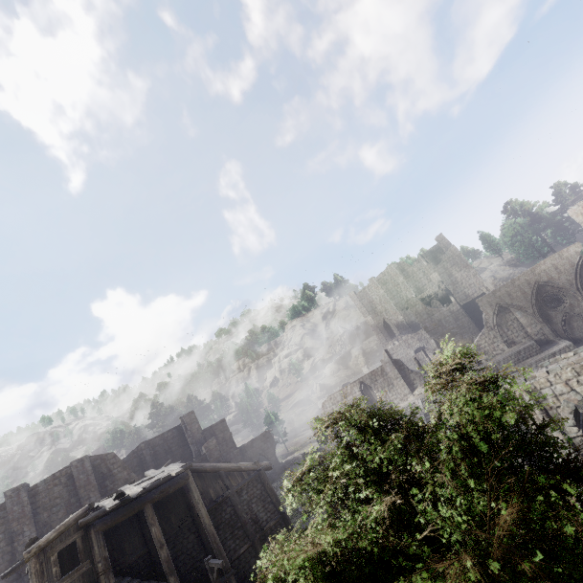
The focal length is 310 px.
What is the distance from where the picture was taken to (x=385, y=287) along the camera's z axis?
194ft

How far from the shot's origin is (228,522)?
60.5 ft

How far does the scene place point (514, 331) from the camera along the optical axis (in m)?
32.6

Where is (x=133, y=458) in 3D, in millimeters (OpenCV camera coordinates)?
(-18284, 19286, 35319)

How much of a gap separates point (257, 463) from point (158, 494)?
718cm

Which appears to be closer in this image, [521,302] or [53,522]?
[53,522]

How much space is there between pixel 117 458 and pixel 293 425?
50483 millimetres

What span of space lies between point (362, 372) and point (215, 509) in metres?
57.6

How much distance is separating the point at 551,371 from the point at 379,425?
13.2 meters

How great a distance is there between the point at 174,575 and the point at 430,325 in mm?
42106

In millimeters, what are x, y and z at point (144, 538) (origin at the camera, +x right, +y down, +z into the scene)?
(-7758, 12991, 16059)

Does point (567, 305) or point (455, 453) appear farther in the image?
point (567, 305)

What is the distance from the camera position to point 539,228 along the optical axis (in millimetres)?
59694

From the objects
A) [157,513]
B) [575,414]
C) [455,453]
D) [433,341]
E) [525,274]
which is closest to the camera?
[455,453]

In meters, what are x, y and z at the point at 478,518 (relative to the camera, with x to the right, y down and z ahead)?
(2.48, 3.02, 4.09)

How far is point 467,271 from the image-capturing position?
51.8 metres

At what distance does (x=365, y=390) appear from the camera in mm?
40843

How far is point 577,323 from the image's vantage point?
2950 cm

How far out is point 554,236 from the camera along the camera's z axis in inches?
2486

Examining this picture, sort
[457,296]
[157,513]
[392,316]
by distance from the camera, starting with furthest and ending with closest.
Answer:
[392,316]
[457,296]
[157,513]

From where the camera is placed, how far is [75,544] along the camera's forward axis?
63.6 feet

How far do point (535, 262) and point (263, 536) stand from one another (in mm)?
89903

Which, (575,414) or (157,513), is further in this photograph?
(157,513)
